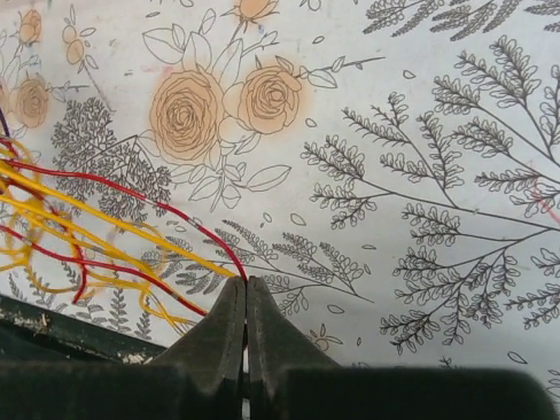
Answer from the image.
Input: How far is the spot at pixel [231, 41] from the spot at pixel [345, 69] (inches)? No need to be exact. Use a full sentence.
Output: The distance from the spot at pixel [231, 41] to the spot at pixel [345, 69] is 2 in.
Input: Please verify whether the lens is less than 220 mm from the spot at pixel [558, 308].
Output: yes
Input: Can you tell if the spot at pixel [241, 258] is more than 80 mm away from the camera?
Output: yes
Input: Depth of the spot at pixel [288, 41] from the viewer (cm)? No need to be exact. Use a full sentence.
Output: From the viewpoint of this photo, the spot at pixel [288, 41] is 17 cm away.
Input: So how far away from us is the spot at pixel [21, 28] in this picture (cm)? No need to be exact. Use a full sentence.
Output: Relative to the camera, the spot at pixel [21, 28] sits at a depth of 24 cm.
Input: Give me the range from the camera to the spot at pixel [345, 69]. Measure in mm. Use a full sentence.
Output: From where the picture was taken, the spot at pixel [345, 69] is about 165 mm away.
